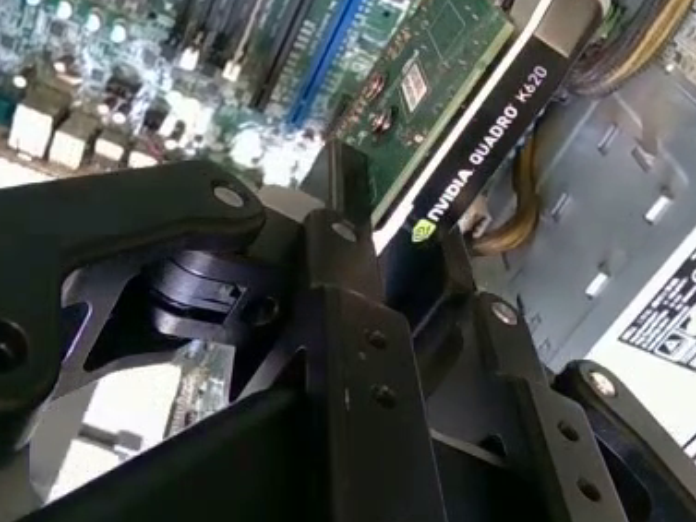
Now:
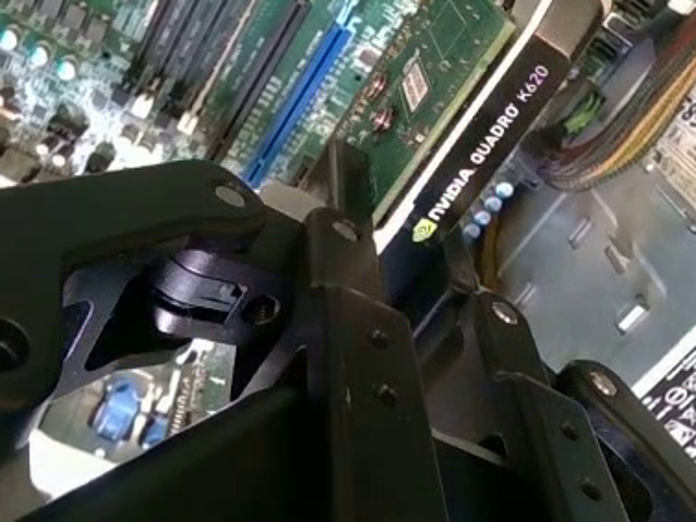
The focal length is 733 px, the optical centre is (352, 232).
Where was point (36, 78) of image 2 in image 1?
[91, 43]
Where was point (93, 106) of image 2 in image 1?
[144, 64]
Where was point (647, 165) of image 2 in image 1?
[667, 65]
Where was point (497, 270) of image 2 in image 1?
[534, 186]
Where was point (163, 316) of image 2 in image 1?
on the gripper
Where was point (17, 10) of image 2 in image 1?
out of view
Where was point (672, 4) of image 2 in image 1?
out of view
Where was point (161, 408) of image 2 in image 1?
hidden
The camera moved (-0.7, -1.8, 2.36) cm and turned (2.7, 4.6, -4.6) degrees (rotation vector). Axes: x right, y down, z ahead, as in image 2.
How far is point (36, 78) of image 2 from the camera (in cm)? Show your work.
Same point in image 1: (91, 43)
Lens distortion: small
Corrected for the turn = (91, 43) rotated by (-2.7, -4.6, 4.6) degrees = (41, 51)
Shift in y = 51 - 78 = -27 px
Pixels from centre = 51 - 232 = -181 px
Depth = (focal length * move down - pixels from centre * move ahead) / shift = (733 * (-1.8) - (-181) * 2.36) / (-27) = (-1319.4 - (-427.16)) / (-27) = -892.24 / (-27) = 33.0 cm
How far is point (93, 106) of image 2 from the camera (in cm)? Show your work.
Same point in image 1: (144, 64)
Lens distortion: small
Corrected for the turn = (144, 64) rotated by (-2.7, -4.6, 4.6) degrees = (95, 77)
Shift in y = 77 - 106 = -29 px
Pixels from centre = 77 - 232 = -155 px
Depth = (focal length * move down - pixels from centre * move ahead) / shift = (733 * (-1.8) - (-155) * 2.36) / (-29) = (-1319.4 - (-365.8)) / (-29) = -953.6 / (-29) = 32.9 cm
